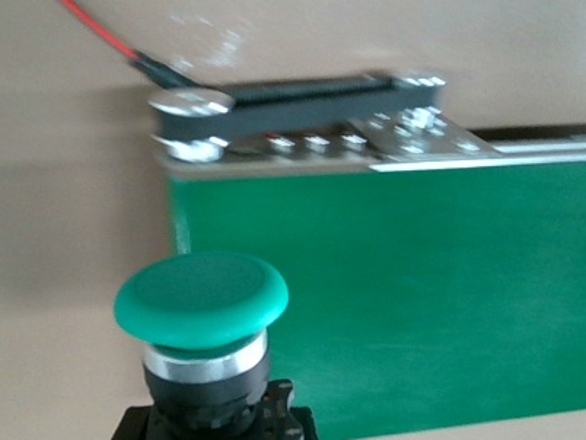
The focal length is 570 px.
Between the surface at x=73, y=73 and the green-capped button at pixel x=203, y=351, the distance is 7.0 inches.
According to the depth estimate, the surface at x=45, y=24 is 9.2 inches from the camera.
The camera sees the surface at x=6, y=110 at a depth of 9.7 inches.
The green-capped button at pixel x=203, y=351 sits 4.6 inches from the camera.
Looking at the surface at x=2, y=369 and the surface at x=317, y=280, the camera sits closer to the surface at x=317, y=280.
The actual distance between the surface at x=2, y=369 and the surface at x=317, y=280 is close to 7.7 inches.
